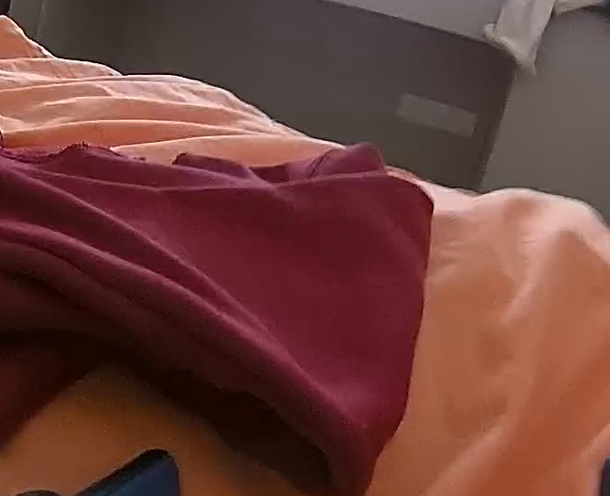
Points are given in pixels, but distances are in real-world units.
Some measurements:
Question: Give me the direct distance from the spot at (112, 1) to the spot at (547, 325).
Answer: Close to 7 feet.

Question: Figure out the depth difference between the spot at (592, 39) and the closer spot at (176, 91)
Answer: Looks like 3 feet.

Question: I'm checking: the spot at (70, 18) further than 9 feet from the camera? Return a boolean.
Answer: false

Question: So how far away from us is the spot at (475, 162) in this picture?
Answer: I'd say 7 feet.

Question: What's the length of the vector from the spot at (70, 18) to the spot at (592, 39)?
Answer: Best guess: 5 feet.

